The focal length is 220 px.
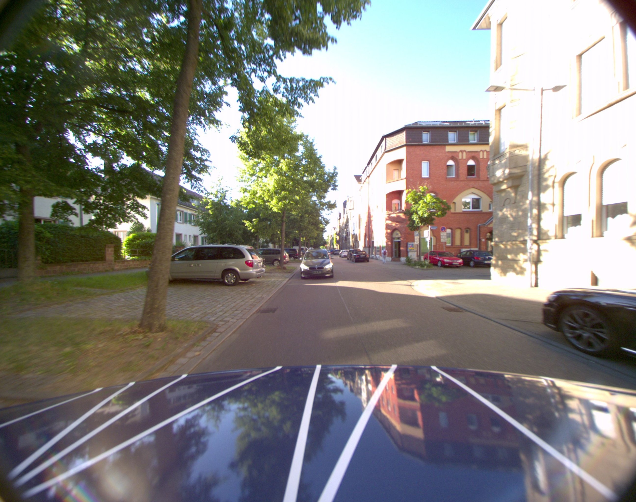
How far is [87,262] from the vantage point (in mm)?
12622

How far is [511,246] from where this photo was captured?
901 cm

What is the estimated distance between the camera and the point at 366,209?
37105 millimetres

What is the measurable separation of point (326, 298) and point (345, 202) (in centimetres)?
6891

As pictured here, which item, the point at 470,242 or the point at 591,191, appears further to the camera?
the point at 470,242

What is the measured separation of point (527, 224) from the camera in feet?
27.5

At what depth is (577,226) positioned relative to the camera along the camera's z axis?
297 inches

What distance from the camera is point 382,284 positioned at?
1087cm

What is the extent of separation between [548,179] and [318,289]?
29.3ft

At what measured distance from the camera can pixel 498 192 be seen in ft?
31.0

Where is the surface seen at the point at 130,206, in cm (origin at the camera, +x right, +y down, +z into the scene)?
(-725, -182, 858)

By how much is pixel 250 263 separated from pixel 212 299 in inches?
89.7

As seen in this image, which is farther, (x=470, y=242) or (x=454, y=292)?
(x=470, y=242)

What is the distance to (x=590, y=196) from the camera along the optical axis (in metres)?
6.44

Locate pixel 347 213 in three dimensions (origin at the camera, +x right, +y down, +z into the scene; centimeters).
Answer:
(853, -1206, 6790)

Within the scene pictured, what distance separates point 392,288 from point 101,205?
39.7 ft

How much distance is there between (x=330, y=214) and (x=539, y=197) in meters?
22.4

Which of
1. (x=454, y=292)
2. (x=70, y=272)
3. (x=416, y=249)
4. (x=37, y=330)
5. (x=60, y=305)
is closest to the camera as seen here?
(x=37, y=330)

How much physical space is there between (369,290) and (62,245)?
47.7 feet

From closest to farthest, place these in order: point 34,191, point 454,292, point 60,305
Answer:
point 34,191
point 60,305
point 454,292

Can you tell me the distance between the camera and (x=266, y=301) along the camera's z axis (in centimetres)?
744

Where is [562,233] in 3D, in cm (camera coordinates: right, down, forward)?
(799, -65, 733)

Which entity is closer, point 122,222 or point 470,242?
point 122,222
